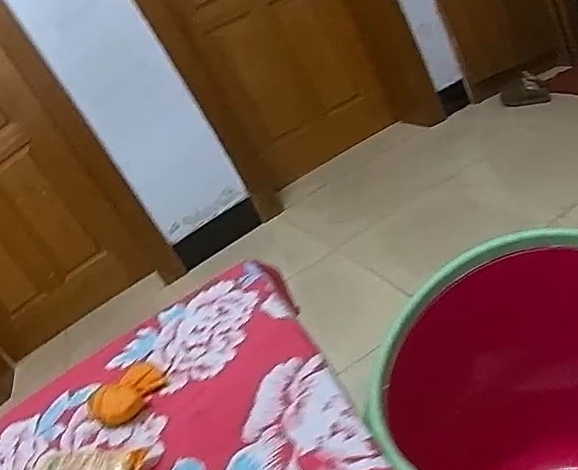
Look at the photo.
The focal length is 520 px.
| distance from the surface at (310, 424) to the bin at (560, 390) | 24.8cm |
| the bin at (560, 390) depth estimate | 39.0cm |
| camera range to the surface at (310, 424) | 28.7cm |
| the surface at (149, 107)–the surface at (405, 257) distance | 102.5cm |
